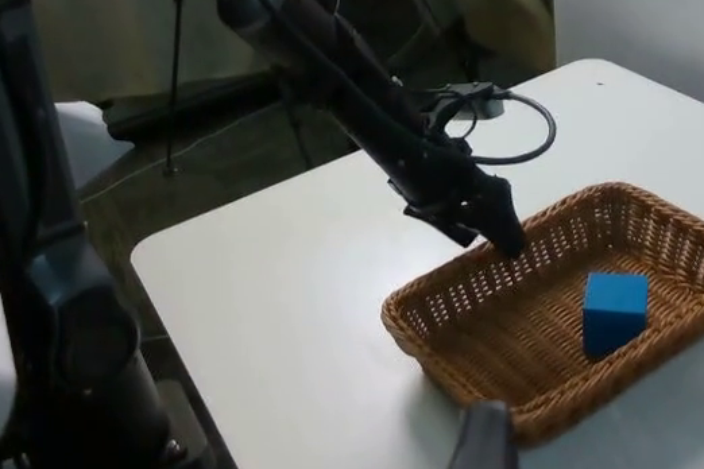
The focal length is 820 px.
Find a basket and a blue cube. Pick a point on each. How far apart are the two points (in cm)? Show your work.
Basket: pixel (490, 322), depth: about 76.5 cm
Blue cube: pixel (615, 297), depth: about 69.0 cm
Offset across the image: about 10.4 cm
Depth offset = 76.5 - 69.0 = 7.5 cm
Straight-line distance = sqrt(offset across the image^2 + depth offset^2) = sqrt(10.4^2 + 7.5^2) = 12.8 cm
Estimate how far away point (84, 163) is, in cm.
110.6
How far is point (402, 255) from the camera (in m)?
0.878
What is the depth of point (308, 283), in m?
0.857
